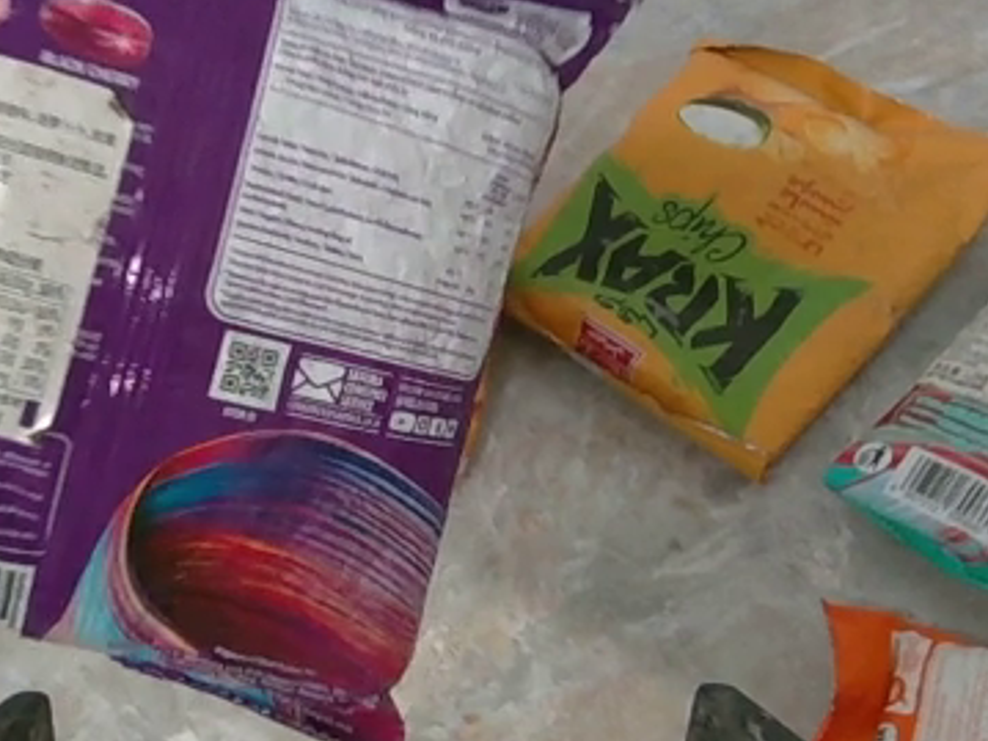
Suppose the Krax packet at [752, 257] and the purple packet at [147, 298] were aligned directly in front of the lens, one behind the other. Which would hide the other, the purple packet at [147, 298] or the Krax packet at [752, 257]?
1: the Krax packet
2: the purple packet
=> 2
If someone pokes the left side of the purple packet at [147, 298] from the camera's perspective, does it slide farther or closer with respect to the Krax packet at [752, 257]?
1: closer
2: farther
=> 1
Is pulling the Krax packet at [752, 257] to the left in the photo a way to move it away from the purple packet at [147, 298]?
1: yes
2: no
=> 2
